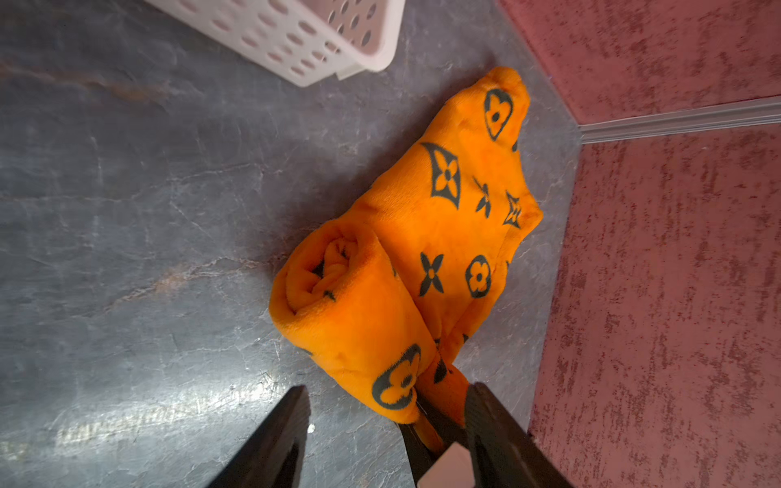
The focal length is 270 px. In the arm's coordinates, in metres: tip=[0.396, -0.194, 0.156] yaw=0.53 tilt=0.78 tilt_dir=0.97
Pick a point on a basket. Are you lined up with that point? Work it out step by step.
Basket: at (310, 39)
Where the gripper would land, going straight down: (290, 318)
Error right in the image ≈ 0.017 m
Error up in the image ≈ 0.140 m
Image right, in the arm's axes = (cos(yaw), sin(yaw)) = (cos(0.53), sin(0.53)) = (0.863, 0.506)
Image up, in the arm's axes = (-sin(yaw), cos(yaw)) = (-0.506, 0.863)
Move = error right · image right + error up · image up = 0.017 · (0.863, 0.506) + 0.140 · (-0.506, 0.863) = (-0.056, 0.129) m
New position = tip + move = (0.396, -0.194) + (-0.056, 0.129) = (0.340, -0.065) m
Distance to move = √((-0.056)² + 0.129²) = 0.141 m
Lined up (within 0.02 m)? 0.141 ≥ 0.02, so no
